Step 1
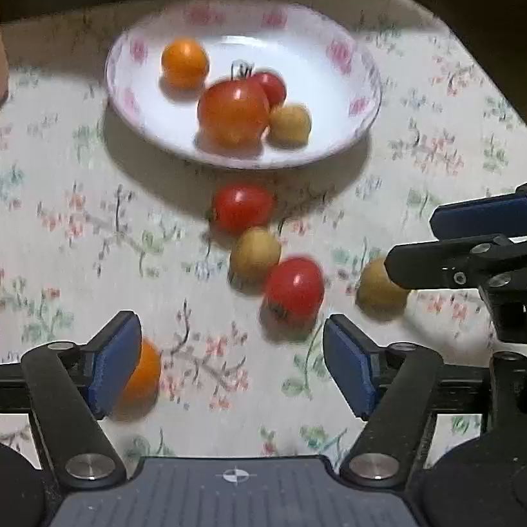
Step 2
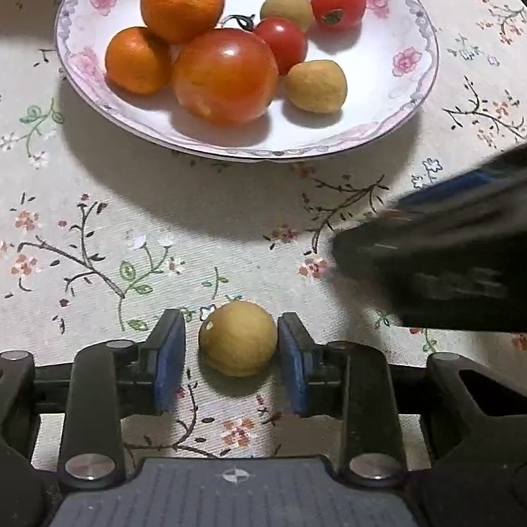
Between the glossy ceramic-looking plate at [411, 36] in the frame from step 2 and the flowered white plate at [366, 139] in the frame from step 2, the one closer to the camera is the flowered white plate.
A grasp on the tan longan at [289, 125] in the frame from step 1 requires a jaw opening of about 2.6cm.
